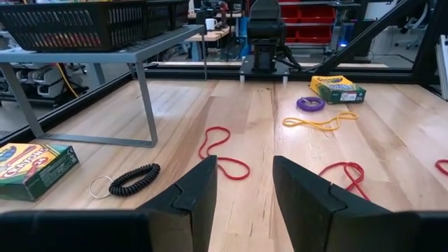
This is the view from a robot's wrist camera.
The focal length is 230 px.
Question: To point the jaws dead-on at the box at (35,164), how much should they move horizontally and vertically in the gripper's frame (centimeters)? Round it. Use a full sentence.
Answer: The alignment correction needed for the box at (35,164) in the tool frame is 23 centimeters to the left and 7 centimeters down.

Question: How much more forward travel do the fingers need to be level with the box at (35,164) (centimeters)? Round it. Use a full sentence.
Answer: Along the tool axis, the box at (35,164) sits beyond the tool tip by 14 centimeters.

